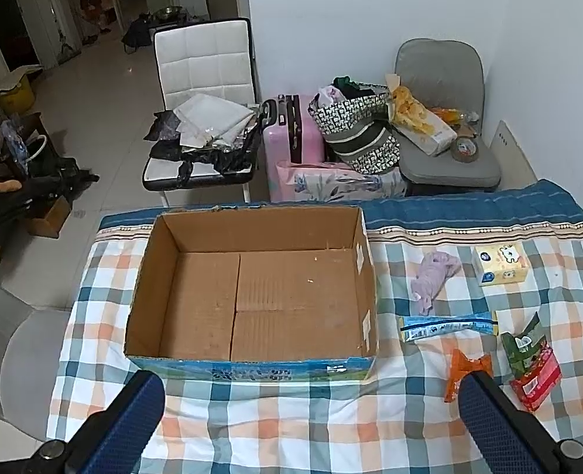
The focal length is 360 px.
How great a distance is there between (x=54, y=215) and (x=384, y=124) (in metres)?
1.67

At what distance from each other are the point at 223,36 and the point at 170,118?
1.210 ft

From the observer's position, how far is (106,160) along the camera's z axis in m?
1.97

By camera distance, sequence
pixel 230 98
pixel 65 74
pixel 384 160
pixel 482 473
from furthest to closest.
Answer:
pixel 65 74
pixel 230 98
pixel 384 160
pixel 482 473

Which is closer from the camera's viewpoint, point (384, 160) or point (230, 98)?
point (384, 160)

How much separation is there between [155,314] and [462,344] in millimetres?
478

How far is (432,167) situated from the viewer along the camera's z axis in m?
1.18

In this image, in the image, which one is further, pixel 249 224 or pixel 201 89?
pixel 201 89

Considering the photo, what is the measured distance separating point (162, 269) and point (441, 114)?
3.851 ft

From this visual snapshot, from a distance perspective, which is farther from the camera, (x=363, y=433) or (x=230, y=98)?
(x=230, y=98)

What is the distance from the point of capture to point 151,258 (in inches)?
20.44

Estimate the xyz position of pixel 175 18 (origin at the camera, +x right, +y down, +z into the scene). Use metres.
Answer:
(-1.181, -2.226, 3.030)

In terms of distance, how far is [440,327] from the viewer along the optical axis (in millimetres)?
511

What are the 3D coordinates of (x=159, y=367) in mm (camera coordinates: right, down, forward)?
(-176, 167, 429)

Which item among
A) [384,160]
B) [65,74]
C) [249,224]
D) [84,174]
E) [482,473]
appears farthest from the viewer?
[65,74]

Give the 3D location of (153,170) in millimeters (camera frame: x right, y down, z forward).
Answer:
(-503, -246, 1231)

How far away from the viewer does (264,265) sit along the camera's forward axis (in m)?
0.60

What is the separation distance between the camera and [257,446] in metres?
0.42

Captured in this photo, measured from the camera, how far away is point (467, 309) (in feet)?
1.75

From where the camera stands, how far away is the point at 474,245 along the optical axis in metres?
0.60

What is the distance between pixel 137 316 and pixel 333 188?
954mm

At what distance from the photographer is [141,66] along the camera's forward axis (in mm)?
2801

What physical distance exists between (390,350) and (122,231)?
54.6 cm
